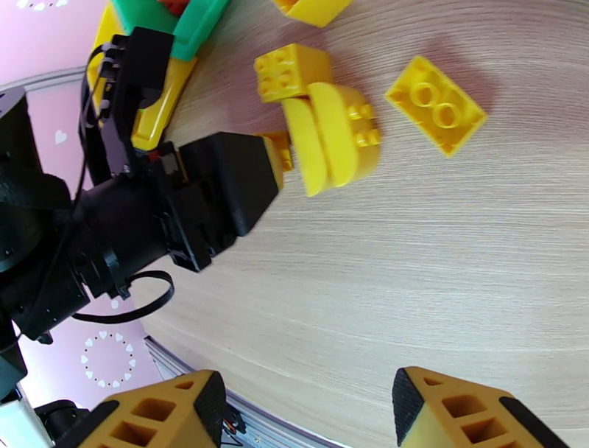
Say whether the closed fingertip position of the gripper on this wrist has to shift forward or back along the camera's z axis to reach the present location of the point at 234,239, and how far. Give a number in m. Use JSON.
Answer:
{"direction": "forward", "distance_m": 0.079}

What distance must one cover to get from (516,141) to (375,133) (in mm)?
84

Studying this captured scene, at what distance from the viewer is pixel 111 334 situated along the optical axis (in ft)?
2.135

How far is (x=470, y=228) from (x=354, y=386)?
18.7cm

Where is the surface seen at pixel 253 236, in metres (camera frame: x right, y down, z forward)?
(-0.047, 0.003, 0.285)

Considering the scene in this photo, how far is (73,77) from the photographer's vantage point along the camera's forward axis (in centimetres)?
51.2

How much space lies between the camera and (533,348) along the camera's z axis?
0.495 feet

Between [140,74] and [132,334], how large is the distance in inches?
30.02

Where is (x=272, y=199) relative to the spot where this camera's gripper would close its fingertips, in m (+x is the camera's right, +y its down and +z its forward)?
(-0.021, -0.068, 0.090)

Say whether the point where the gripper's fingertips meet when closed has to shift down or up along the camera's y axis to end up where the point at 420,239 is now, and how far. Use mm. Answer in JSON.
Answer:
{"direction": "up", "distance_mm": 44}

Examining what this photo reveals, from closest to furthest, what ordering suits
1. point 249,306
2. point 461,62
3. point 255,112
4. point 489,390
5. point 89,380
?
point 489,390 → point 461,62 → point 255,112 → point 249,306 → point 89,380

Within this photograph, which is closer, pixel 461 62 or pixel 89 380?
pixel 461 62

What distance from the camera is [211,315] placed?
39.0 cm

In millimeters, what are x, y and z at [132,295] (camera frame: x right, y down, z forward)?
(-412, 151, 643)

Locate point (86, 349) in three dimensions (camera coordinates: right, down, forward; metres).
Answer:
(-0.560, 0.299, 0.589)

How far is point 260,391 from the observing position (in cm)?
38.4

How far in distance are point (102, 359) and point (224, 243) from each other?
746 mm

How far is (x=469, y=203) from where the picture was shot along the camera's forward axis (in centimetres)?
16.0

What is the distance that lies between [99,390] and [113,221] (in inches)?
30.80

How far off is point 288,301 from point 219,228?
0.463 feet

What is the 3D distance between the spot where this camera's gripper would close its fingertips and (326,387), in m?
0.231

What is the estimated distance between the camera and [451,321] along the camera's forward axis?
188 millimetres

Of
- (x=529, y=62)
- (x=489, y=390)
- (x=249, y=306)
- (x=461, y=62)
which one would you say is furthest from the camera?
(x=249, y=306)

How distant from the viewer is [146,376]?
2.358 ft

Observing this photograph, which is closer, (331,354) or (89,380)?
(331,354)

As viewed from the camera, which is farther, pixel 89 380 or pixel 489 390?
pixel 89 380

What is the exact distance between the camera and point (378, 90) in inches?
6.79
